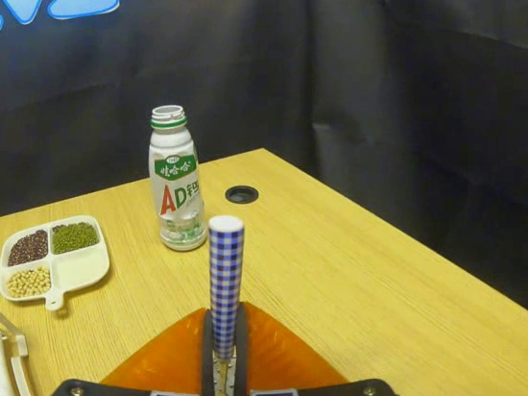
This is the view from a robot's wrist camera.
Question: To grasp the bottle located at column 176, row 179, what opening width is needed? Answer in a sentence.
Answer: For the bottle located at column 176, row 179, the width is 53 mm.

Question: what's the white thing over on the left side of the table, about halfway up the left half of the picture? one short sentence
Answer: It's a white divided dish with small beans sorted into its sections.

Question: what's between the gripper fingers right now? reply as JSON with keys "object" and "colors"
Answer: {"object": "checked stick or handle", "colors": ["blue", "white"]}

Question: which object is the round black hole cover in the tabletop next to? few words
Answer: next to the bottle

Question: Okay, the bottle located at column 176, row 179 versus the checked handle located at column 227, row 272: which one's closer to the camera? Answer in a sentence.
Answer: Of the bottle located at column 176, row 179 and the checked handle located at column 227, row 272, the shallower in depth is the checked handle.

